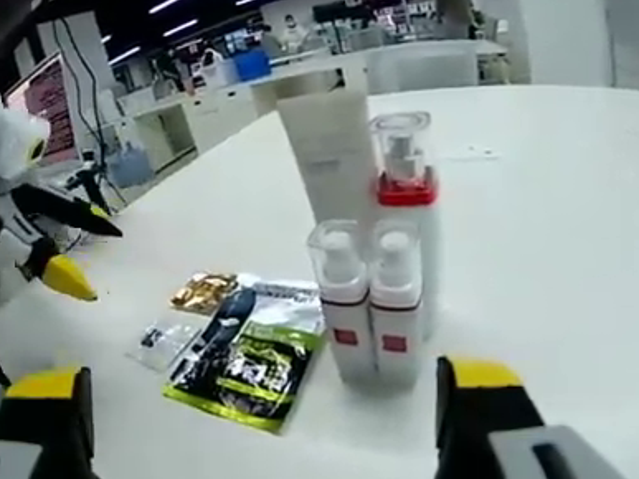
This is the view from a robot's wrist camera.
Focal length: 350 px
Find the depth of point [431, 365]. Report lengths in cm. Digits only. 23.7
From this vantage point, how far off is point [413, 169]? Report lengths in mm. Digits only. 199
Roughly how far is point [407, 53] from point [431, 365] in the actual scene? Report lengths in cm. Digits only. 117.9
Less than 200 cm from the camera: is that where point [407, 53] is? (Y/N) Y
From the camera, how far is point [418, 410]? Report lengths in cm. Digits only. 20.9
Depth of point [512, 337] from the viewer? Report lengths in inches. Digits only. 9.3
